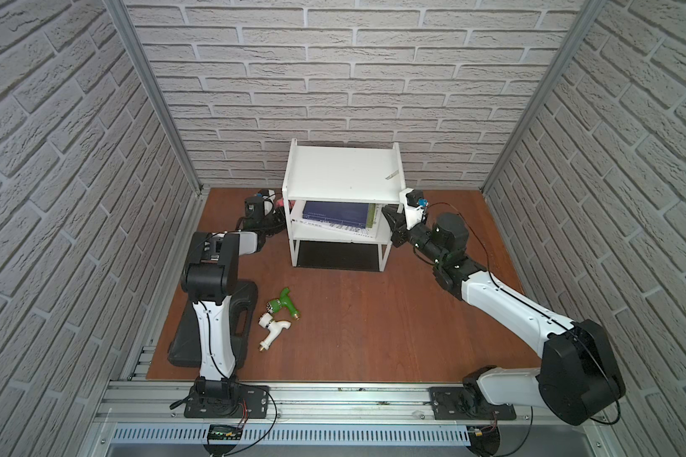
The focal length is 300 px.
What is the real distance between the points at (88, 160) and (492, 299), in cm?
89.4
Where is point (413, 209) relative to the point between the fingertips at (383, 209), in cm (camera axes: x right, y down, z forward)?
4.3, 0.4, -12.7
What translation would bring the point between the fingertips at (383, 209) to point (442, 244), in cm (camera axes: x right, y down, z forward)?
9.3, 7.9, -16.0
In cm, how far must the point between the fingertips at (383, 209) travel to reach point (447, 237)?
21.3
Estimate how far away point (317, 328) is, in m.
0.877
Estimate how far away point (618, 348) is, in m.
0.702
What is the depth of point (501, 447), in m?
0.708
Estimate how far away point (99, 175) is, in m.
0.728
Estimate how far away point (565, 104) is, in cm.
86.4
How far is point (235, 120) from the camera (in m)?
1.033
